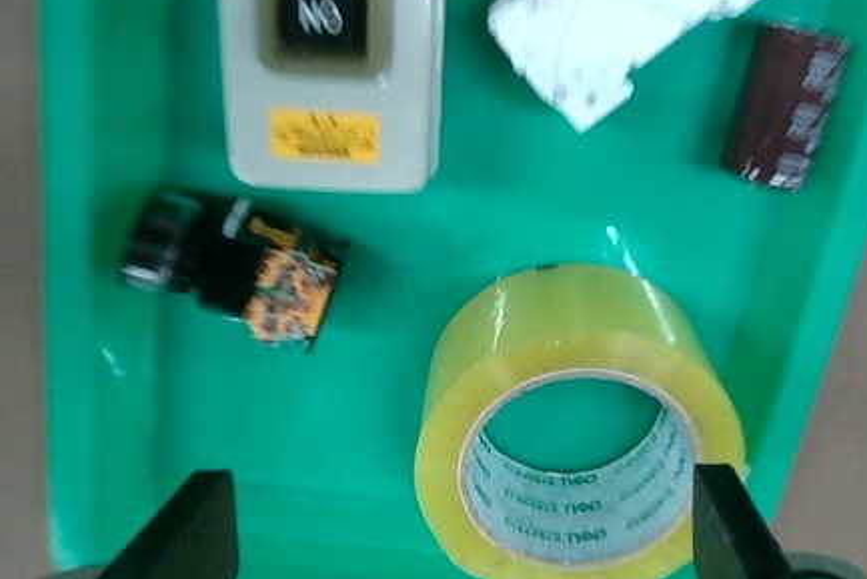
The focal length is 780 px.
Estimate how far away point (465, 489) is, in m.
0.262
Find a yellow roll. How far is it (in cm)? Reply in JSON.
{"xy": [583, 535], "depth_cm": 28.6}
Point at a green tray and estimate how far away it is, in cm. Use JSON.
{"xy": [161, 391], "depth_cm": 29.4}
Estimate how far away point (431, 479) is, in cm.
25.8
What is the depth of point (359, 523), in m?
0.320
